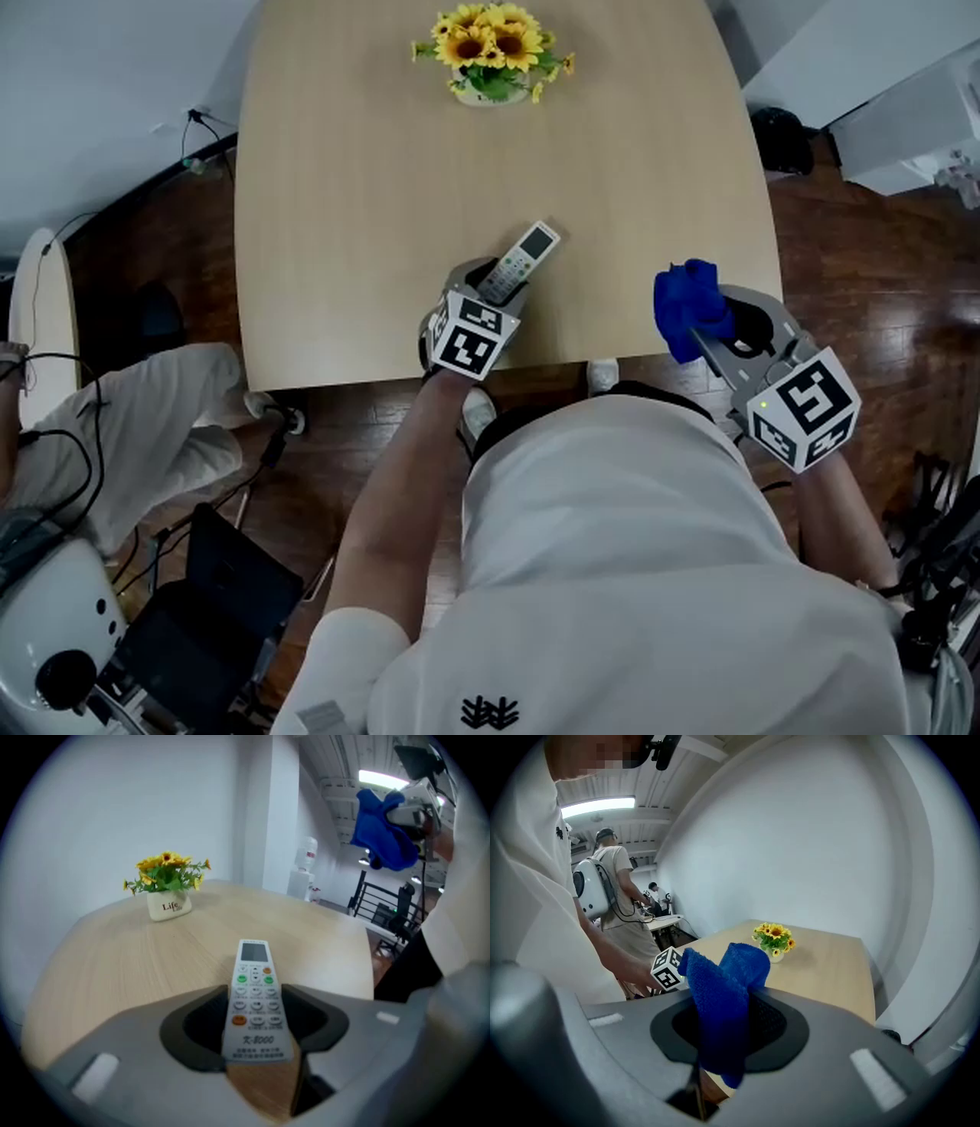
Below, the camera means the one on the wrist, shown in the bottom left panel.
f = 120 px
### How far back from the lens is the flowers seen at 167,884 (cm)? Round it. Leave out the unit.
24

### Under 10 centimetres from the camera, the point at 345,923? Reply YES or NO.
NO

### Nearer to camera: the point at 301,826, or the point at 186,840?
point at 186,840

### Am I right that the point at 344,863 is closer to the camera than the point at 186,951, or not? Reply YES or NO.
NO

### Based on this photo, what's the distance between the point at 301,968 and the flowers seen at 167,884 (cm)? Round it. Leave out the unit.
34

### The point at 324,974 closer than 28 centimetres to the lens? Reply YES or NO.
YES

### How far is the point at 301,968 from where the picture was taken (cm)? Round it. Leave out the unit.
17

